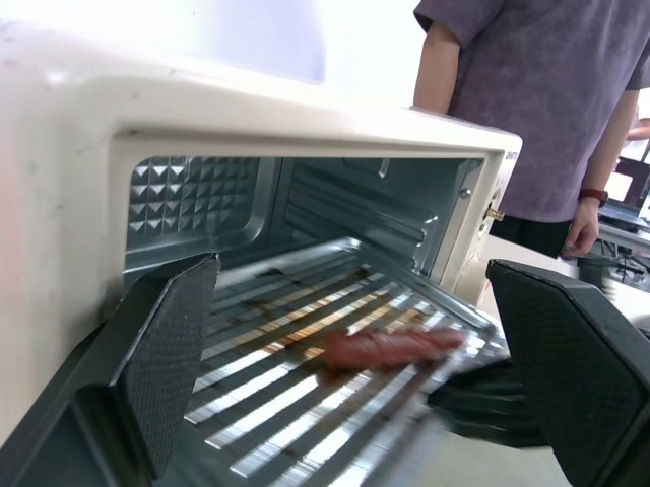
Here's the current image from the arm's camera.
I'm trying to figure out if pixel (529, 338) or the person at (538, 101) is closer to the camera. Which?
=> pixel (529, 338)
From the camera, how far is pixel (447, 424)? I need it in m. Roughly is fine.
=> 0.18 m
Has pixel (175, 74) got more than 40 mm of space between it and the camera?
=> yep
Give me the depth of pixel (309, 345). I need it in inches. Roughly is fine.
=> 9 in
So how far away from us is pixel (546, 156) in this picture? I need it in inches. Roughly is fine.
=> 33 in
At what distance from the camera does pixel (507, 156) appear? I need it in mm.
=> 319 mm
